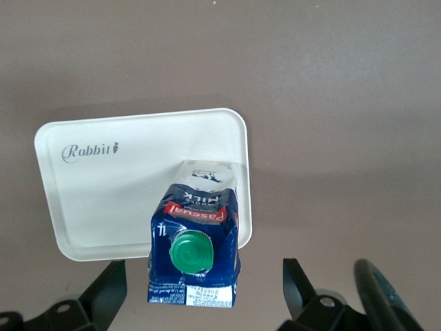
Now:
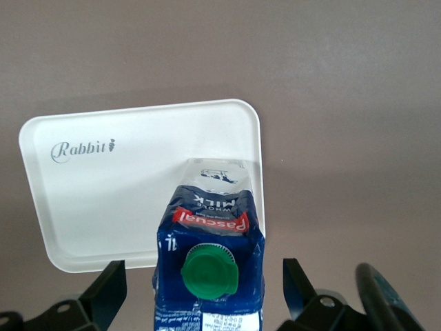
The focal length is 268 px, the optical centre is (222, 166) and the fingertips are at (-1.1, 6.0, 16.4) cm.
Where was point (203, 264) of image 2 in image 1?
[187, 246]
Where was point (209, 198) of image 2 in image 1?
[197, 194]
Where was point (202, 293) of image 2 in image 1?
[186, 269]
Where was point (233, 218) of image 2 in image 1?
[215, 211]
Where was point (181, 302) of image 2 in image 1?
[169, 276]
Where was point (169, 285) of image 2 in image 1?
[159, 263]
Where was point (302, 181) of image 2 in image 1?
[285, 181]
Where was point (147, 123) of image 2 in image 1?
[146, 129]
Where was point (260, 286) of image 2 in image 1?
[234, 265]
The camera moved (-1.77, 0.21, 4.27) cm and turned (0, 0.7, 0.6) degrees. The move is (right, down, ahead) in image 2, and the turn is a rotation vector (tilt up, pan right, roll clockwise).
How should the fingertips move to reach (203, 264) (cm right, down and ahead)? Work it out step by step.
Match in image 1: (187, 246)
Lens distortion: small, but the point shifts too little to triangulate reliably
Depth by eye ≈ 16.1 cm
Right of the camera = (x − centre x) × depth ÷ focal length = (203 − 222) × 16.1 ÷ 268 = -1.1 cm
Down from the camera = (y − centre y) × depth ÷ focal length = (264 − 166) × 16.1 ÷ 268 = 5.9 cm
Offset = (right, down, depth) − fingertips = (-1.1, 5.9, 16.1) − (-1.1, 6.0, 16.4) = (0.0, -0.1, -0.3) cm
Between the fingers? yes
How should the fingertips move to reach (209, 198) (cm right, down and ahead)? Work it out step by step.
Match in image 1: (197, 194)
Lens distortion: small
Corrected for the turn = (197, 194) rotated by (0, -0.7, -0.6) degrees = (194, 194)
Parallax in x = 194 − 209 = -15 px
Pixels from centre = 194 − 222 = -28 px
Depth = (focal length × move right − pixels from centre × move ahead) ÷ parallax = (268 × (-1.77) − (-28) × 4.27) ÷ (-15) = (-474.36 − (-119.56)) ÷ (-15) = -354.8 ÷ (-15) = 23.7 cm
Right of the camera = (x − centre x) × depth ÷ focal length = (209 − 222) × 23.7 ÷ 268 = -1.1 cm
Down from the camera = (y − centre y) × depth ÷ focal length = (198 − 166) × 23.7 ÷ 268 = 2.8 cm
Offset = (right, down, depth) − fingertips = (-1.1, 2.8, 23.7) − (-1.1, 6.0, 16.4) = (0.0, -3.2, 7.3) cm
Between the fingers? no
